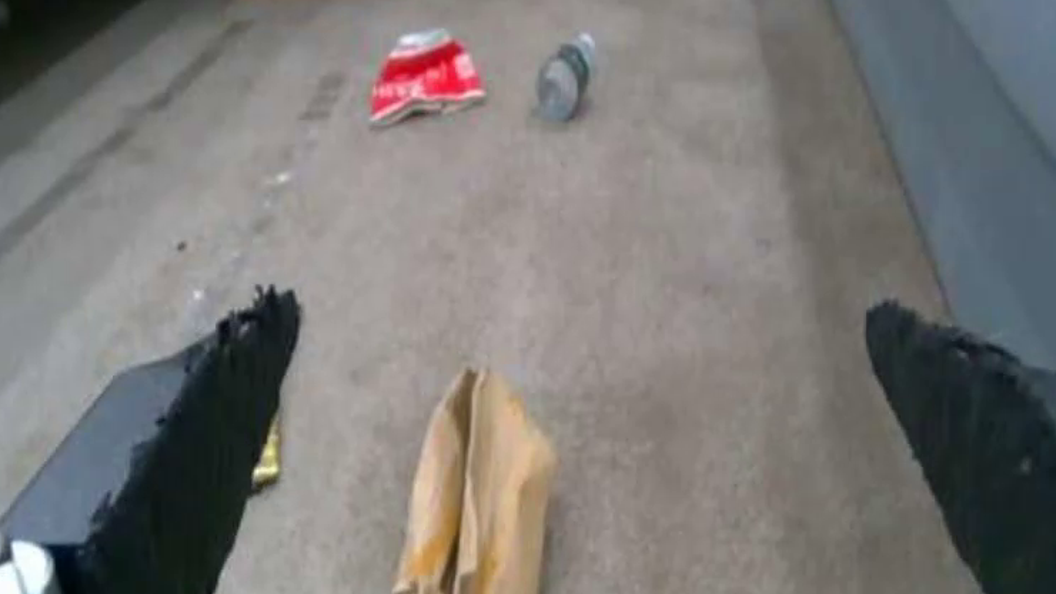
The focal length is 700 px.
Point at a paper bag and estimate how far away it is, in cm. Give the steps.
Pixel: (474, 526)
Edge pixels: (408, 515), (546, 538)
Size in pixels = √((546 − 408)² + (538 − 515)²) = 140 px
True size ≈ 9.4 cm
Distance = focal length × true size ÷ size in pixels = 700 × 9.4 ÷ 140 = 47.0 cm
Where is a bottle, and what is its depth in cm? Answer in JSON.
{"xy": [564, 74], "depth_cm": 92.0}
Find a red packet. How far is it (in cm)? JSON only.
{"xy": [424, 74], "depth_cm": 100.9}
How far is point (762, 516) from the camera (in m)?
0.502
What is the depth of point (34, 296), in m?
0.787
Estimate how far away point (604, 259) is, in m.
0.729
